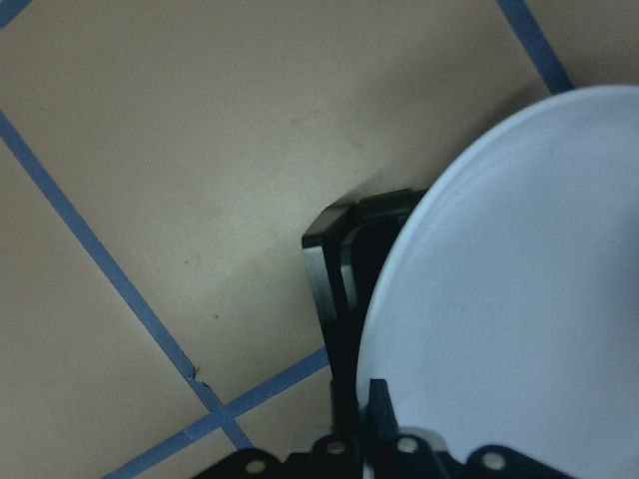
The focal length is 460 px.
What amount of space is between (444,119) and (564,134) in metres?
0.059

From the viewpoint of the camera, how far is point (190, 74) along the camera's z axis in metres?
0.224

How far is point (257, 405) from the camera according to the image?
0.259 meters

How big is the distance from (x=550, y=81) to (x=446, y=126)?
0.048m

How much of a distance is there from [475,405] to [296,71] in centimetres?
17.0

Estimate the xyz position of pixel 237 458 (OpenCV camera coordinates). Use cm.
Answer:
(-2.0, 5.0, 10.7)

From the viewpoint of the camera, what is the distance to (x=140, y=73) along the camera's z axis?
0.744 ft

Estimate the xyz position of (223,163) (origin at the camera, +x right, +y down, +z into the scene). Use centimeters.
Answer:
(-5.0, -3.9, 23.2)

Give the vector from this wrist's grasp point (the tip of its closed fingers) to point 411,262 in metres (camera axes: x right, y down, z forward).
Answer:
(0.021, -0.049, 0.012)

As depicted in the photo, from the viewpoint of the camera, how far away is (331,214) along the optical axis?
0.201 metres

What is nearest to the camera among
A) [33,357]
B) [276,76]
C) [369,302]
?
[369,302]

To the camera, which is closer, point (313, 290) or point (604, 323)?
point (313, 290)

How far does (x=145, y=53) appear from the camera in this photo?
0.224 metres

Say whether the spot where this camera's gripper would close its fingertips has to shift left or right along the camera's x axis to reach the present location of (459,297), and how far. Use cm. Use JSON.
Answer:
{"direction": "right", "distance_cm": 4.3}

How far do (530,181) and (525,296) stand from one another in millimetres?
51

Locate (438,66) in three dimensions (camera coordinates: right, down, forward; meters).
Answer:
(0.053, -0.080, 0.211)

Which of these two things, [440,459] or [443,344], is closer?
[440,459]

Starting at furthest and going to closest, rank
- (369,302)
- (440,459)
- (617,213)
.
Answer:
1. (617,213)
2. (369,302)
3. (440,459)

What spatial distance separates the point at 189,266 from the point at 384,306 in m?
0.124

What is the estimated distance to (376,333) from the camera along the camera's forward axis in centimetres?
16.4

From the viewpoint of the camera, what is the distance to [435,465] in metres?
0.106

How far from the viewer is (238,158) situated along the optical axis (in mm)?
231

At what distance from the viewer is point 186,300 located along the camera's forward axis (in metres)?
0.251

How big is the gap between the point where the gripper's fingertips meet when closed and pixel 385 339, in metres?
0.027

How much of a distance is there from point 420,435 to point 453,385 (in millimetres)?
78

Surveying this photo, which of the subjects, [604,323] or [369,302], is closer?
[369,302]

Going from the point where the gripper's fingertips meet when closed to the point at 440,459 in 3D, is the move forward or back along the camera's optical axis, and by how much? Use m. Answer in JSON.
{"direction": "back", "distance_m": 0.048}
